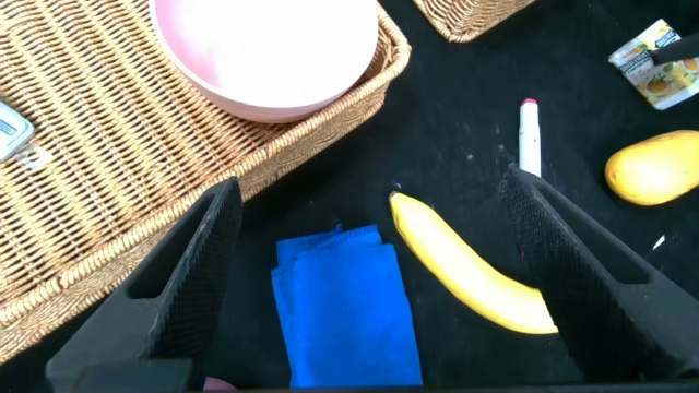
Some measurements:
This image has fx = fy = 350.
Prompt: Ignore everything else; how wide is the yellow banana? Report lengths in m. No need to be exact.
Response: about 0.04 m

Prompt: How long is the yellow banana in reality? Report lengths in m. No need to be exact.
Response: about 0.15 m

